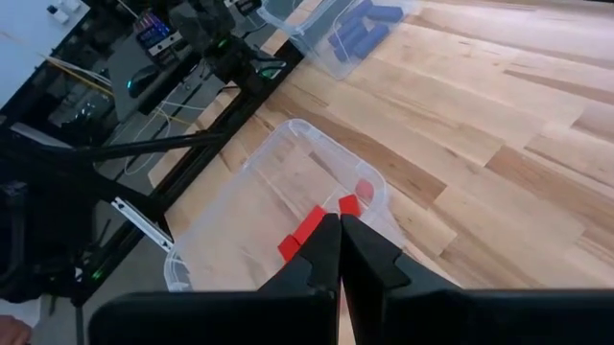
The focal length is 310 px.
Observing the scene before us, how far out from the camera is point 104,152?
1.880ft

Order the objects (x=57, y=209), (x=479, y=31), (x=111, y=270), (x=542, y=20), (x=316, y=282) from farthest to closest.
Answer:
(x=111, y=270) > (x=57, y=209) > (x=479, y=31) > (x=542, y=20) > (x=316, y=282)

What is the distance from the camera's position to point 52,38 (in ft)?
7.934

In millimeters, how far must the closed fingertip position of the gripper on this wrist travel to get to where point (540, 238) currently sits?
321

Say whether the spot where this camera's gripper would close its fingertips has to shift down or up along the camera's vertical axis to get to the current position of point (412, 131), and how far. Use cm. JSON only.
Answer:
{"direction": "up", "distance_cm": 8.0}

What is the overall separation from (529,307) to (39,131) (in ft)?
12.367

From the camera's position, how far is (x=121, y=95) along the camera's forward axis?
1.038 metres

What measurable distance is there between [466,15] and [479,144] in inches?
10.01

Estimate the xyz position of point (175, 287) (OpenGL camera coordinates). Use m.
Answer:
(-0.163, -0.135, -0.367)

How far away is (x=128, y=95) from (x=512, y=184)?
1087 mm

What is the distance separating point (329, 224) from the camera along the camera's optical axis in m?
0.095

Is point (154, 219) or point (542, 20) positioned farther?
point (154, 219)

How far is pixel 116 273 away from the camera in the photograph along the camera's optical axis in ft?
2.290

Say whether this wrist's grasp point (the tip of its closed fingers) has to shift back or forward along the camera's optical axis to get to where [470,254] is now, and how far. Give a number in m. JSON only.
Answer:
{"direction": "forward", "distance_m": 0.245}

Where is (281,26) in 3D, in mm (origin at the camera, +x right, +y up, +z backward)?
(-54, 251, -532)

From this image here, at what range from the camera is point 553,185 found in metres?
0.343

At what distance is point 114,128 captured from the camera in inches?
123.66

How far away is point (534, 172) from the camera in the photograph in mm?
358

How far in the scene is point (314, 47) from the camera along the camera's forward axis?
53.0 cm

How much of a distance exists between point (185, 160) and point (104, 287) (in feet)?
1.120

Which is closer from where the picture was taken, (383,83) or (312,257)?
(312,257)

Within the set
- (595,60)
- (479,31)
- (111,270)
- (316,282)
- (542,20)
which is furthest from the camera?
(111,270)

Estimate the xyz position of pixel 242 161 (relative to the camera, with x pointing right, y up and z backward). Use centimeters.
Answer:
(-14.8, 2.4, -65.0)

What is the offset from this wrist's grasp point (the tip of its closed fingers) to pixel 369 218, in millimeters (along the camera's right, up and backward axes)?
(40, -23, -170)

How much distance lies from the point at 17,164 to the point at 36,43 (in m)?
2.682

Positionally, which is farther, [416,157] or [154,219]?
[154,219]

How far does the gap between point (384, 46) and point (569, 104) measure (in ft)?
1.044
